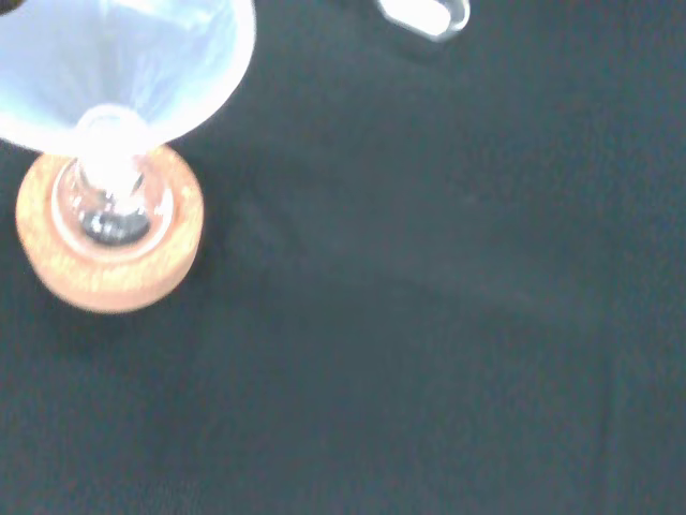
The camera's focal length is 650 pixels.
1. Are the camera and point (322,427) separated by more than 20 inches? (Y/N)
N
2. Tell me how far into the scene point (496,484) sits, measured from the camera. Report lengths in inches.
Estimated at 13.1 inches.
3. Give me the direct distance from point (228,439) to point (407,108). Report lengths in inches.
Close to 8.5 inches.
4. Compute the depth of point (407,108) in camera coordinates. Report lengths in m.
Maybe 0.396 meters.
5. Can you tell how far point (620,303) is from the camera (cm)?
Roughly 39.0 centimeters from the viewpoint.
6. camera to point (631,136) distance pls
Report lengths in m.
Point (631,136) sits about 0.436 meters away.
